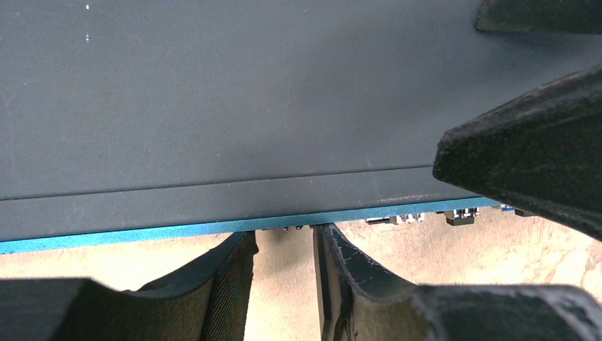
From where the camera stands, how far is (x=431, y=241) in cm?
18.4

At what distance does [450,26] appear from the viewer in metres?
0.131

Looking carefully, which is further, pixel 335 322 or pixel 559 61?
pixel 559 61

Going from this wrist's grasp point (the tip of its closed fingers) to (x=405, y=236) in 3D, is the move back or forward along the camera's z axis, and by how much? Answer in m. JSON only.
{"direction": "forward", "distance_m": 0.033}

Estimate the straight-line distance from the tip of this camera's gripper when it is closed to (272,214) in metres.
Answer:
0.022

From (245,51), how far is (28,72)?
0.261ft

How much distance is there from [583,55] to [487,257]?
12.0 cm

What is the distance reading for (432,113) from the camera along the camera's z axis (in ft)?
0.437

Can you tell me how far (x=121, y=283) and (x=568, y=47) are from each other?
0.814 feet

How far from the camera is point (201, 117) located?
12.1 centimetres

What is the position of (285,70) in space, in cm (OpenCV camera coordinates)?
(-0.8, -4.2, 12.4)

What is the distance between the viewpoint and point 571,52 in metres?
0.137

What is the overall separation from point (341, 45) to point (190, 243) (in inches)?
4.93

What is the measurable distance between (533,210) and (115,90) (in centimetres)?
13.7

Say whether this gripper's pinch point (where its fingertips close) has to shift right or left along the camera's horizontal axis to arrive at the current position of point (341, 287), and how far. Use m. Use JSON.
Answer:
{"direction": "right", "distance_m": 0.018}

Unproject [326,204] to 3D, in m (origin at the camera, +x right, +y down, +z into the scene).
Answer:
(0.009, 0.013, 0.131)

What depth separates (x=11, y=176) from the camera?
11.4 centimetres

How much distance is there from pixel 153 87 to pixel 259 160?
50mm

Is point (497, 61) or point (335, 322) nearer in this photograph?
point (335, 322)

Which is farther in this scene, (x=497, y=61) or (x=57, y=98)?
(x=497, y=61)

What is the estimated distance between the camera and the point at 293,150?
0.127 meters

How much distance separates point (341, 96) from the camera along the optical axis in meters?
0.128

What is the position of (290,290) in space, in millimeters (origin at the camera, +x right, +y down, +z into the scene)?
(-9, 67, 175)

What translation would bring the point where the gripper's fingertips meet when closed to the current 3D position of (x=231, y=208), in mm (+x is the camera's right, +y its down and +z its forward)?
(-23, -10, -22)

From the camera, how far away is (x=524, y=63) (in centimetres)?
13.6
